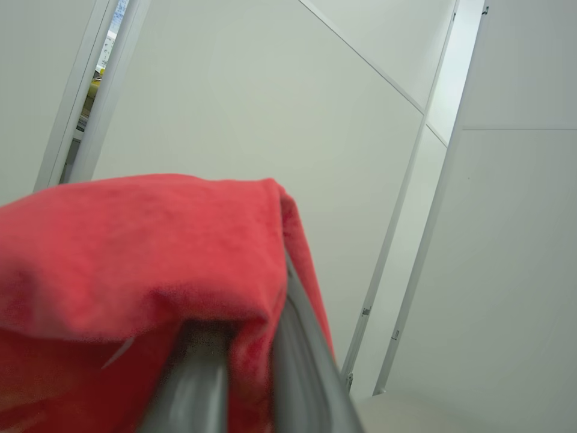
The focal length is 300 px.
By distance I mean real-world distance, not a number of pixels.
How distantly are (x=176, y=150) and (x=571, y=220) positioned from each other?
3.153 ft

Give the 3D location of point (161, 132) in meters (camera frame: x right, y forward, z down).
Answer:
(-0.247, 0.548, -0.165)

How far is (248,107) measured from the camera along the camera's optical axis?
0.66 metres

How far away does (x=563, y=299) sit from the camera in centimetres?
76.6

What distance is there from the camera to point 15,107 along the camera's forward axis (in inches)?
15.42

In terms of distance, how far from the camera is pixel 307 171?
0.83 meters

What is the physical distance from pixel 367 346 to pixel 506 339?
43.8 centimetres

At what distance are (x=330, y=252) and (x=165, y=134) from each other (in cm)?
62.1

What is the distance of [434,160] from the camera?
3.708 ft

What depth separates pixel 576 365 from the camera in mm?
735

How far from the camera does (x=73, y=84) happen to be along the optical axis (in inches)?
17.25

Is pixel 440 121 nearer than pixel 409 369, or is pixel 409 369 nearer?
pixel 409 369

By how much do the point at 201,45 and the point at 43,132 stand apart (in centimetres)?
33.1

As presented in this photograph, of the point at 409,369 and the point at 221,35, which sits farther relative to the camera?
the point at 409,369

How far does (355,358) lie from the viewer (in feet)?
3.70

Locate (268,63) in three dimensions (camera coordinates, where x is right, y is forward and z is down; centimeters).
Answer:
(-4.6, 66.6, -35.2)

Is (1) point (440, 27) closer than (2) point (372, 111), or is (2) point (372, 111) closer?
(2) point (372, 111)

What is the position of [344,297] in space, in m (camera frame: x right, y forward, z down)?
(0.196, 1.064, 0.285)

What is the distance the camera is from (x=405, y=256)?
1118mm

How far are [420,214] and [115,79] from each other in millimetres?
1033

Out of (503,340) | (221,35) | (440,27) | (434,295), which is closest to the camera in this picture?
(221,35)

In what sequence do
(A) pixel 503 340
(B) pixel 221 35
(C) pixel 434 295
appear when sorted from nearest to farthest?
(B) pixel 221 35, (A) pixel 503 340, (C) pixel 434 295

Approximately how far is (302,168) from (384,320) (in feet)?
2.21
